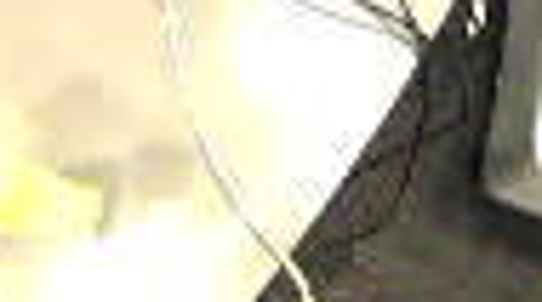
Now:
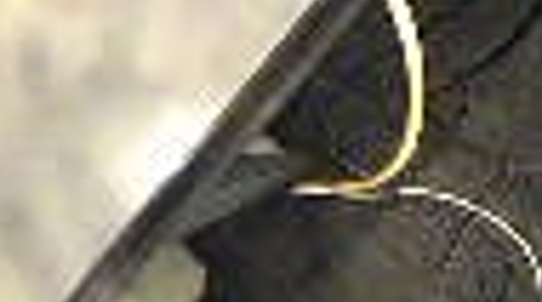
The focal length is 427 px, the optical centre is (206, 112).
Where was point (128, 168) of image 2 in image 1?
out of view
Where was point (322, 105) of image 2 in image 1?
hidden
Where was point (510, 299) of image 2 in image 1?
out of view
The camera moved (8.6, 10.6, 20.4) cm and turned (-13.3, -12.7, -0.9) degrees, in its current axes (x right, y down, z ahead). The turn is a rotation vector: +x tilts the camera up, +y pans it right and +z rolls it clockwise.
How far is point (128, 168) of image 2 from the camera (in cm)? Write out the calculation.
In image 1: out of view, so can't triangulate
Estimated depth ≈ 15.9 cm
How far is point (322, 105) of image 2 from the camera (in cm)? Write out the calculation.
In image 1: hidden, so can't triangulate
Estimated depth ≈ 82.1 cm
